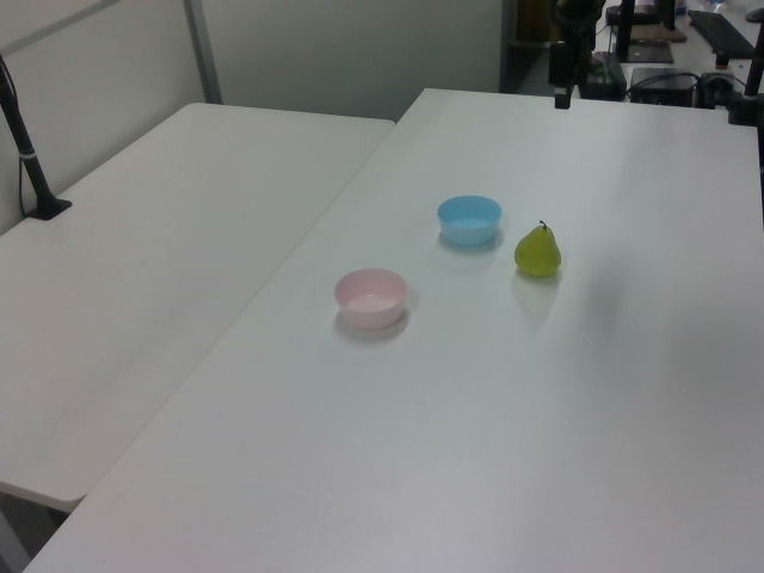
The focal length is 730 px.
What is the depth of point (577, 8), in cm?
99.0
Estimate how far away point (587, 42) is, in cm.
105.7
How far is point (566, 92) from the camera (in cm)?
104.9
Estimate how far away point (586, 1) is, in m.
0.985
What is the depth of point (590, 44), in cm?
107.4
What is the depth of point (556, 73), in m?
1.041
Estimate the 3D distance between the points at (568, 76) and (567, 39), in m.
0.050
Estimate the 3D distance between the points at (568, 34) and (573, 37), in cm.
0.8
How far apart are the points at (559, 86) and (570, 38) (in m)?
0.065
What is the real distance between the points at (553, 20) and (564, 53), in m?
0.056
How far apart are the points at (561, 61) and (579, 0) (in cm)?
8.1
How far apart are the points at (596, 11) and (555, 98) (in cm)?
12.8
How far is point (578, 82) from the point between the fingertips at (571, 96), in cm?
4.4
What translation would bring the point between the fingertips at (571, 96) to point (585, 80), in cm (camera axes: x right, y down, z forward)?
2.8, -2.9, 2.1
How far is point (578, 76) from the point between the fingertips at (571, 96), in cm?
4.6
